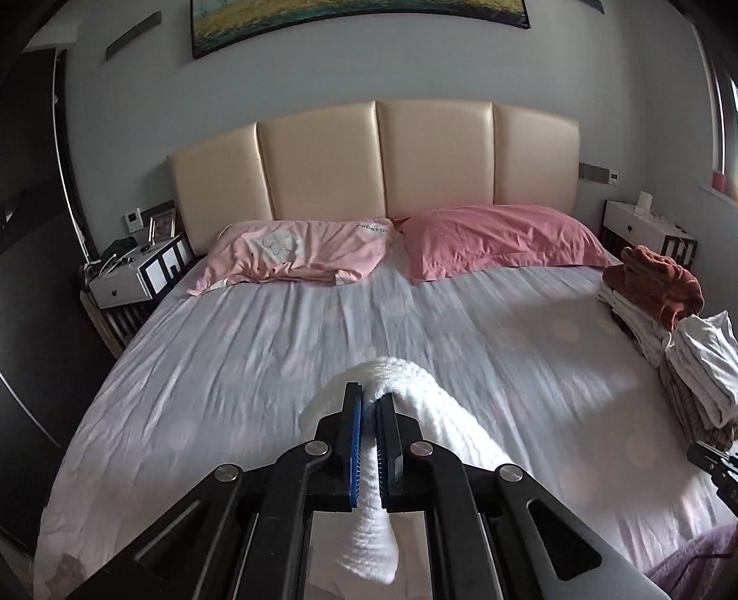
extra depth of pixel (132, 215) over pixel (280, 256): 21.4 centimeters
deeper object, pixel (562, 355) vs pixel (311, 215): pixel (311, 215)
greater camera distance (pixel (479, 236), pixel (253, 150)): pixel (253, 150)
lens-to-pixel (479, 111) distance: 92.7 centimeters
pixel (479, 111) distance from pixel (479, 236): 57.7 centimeters
